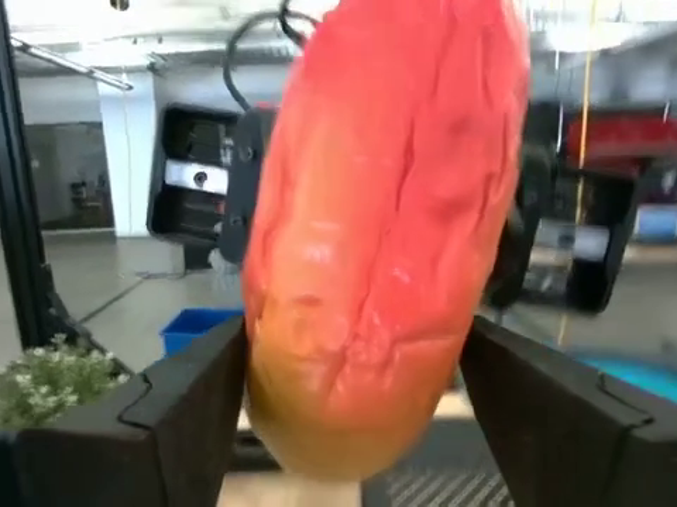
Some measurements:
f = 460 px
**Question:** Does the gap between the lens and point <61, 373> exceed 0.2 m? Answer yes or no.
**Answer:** Yes.

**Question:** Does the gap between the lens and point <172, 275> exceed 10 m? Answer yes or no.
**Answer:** No.

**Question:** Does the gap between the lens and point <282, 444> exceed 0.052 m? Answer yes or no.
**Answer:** Yes.

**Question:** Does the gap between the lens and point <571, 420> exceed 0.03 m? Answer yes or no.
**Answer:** Yes.

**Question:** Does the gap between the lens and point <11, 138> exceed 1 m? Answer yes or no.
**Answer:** No.

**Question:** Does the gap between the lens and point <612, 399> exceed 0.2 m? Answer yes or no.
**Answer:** No.

